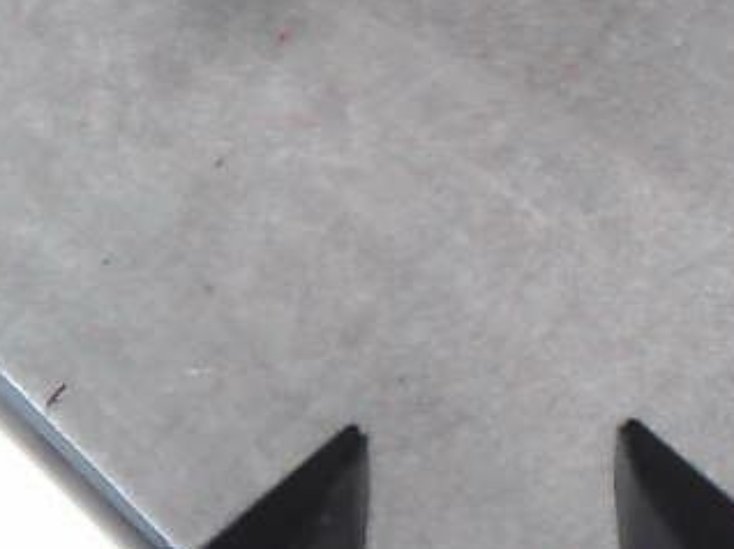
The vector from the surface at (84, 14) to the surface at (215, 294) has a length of 0.130 m.
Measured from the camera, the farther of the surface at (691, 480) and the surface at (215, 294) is the surface at (215, 294).
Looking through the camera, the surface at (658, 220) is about 0.296 m away.
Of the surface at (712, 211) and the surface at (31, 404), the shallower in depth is the surface at (712, 211).
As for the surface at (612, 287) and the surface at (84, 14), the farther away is the surface at (84, 14).
